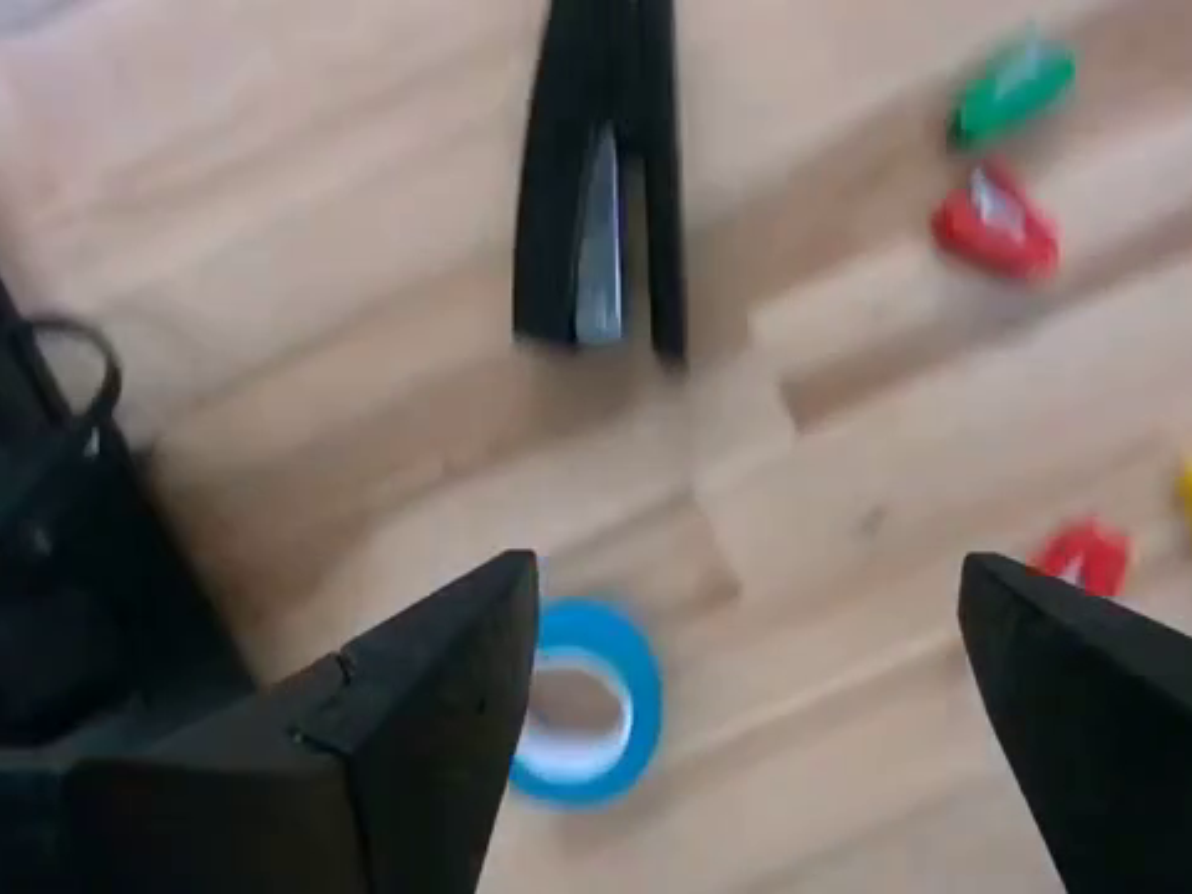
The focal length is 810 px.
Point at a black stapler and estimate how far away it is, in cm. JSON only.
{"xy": [604, 98], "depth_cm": 23.3}
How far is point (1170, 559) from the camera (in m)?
0.280
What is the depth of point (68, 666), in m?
0.235
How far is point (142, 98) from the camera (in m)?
0.259
